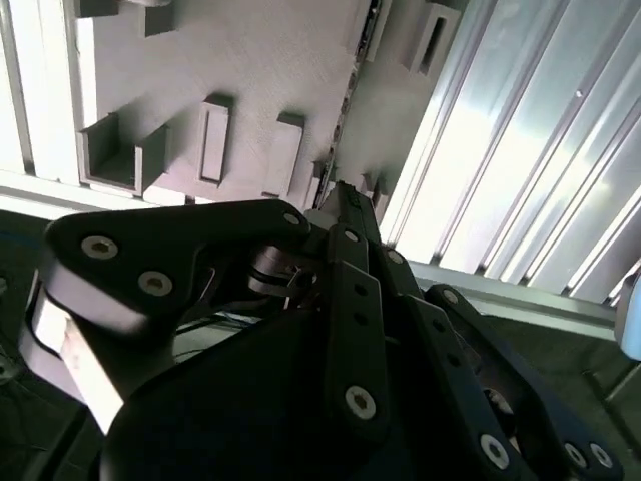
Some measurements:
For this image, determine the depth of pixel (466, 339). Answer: 0.111 metres
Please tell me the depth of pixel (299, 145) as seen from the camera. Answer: 0.262 metres
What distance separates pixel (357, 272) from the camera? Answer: 0.103 metres
